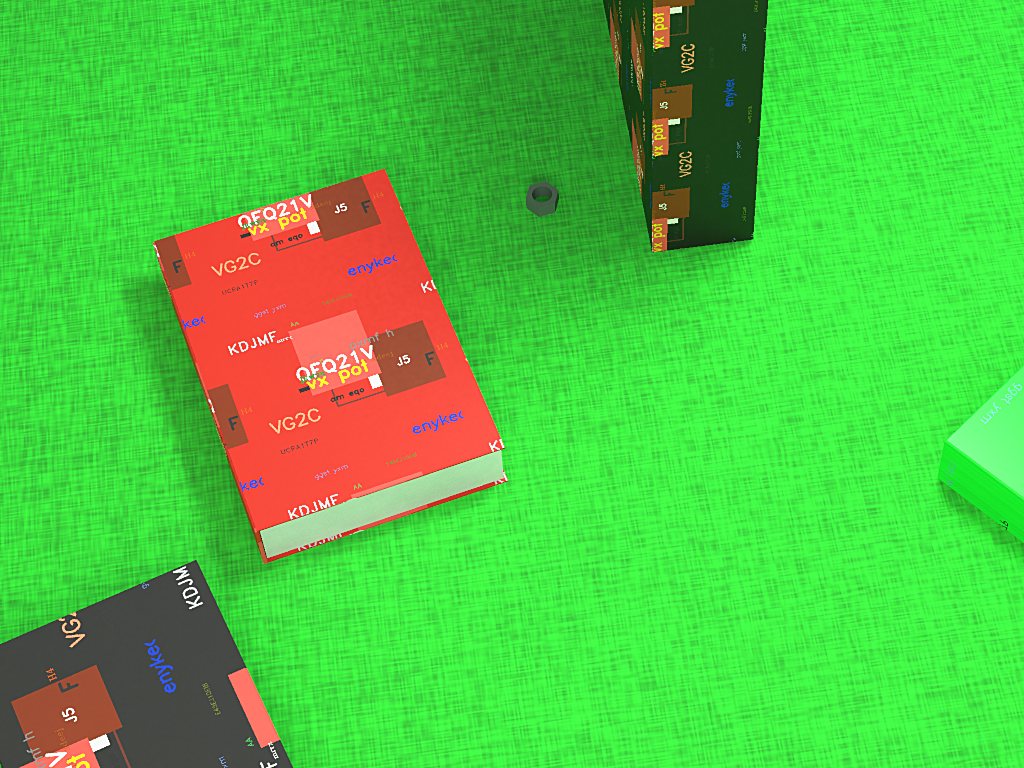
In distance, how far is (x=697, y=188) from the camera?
4.025ft

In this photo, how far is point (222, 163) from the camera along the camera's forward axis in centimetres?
131.6

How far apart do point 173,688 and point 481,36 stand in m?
0.446

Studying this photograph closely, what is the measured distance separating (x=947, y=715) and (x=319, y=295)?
1.244ft

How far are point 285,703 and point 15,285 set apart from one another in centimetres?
29.6

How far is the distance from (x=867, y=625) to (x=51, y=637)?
38.8 centimetres

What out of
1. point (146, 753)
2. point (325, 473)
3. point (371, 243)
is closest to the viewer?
point (146, 753)

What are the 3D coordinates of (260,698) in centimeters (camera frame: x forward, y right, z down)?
(110.0, -11.6, 14.5)

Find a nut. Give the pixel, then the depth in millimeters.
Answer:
[542, 191], 1290 millimeters

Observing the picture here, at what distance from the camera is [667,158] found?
1.203 m

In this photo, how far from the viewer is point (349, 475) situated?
1.164 meters

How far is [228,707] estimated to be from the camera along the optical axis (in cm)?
109.8

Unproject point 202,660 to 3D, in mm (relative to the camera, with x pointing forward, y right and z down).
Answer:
(1112, -144, 129)

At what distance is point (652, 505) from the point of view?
1.184 m

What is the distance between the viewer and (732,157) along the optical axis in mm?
1209

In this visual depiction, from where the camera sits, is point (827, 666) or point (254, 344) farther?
point (254, 344)

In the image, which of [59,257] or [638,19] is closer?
[638,19]

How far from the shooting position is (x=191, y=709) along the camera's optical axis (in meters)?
1.098
